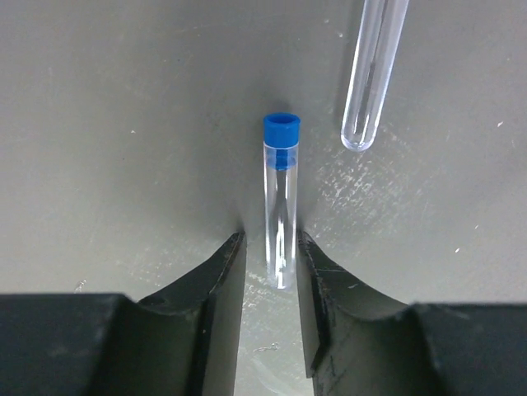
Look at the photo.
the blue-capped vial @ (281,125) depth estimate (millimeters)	112
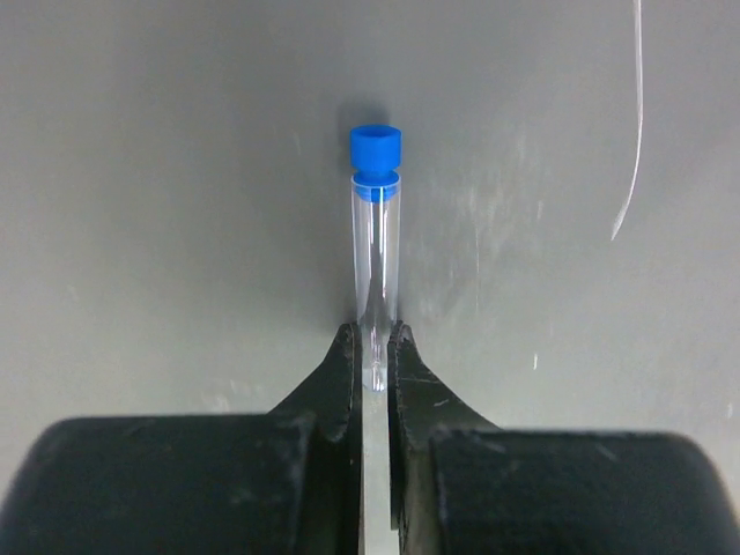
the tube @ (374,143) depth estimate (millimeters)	108
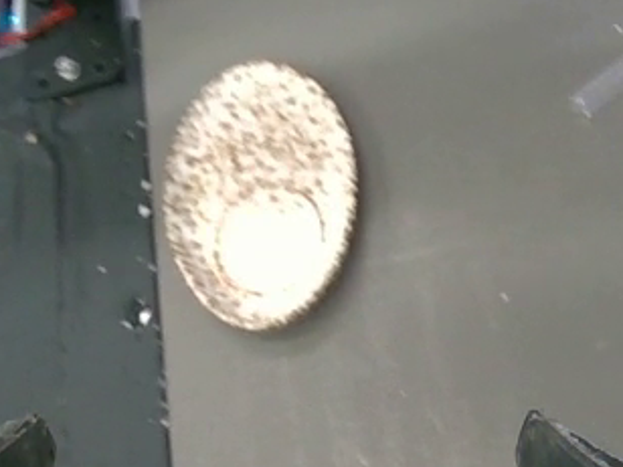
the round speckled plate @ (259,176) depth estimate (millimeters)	465
